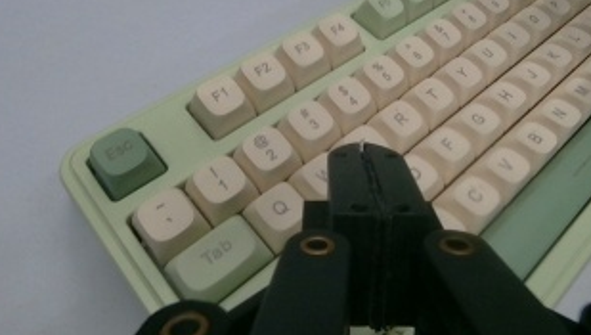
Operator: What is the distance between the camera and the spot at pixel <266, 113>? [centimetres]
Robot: 15 cm, roughly.
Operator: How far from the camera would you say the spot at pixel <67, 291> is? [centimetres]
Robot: 15 cm.
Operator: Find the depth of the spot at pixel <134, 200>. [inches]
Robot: Maybe 5 in.
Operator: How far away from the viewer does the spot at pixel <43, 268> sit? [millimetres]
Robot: 152 mm, roughly.
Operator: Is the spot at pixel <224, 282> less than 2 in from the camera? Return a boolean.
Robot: false
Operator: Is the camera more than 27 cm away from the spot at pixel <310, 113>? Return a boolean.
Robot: false
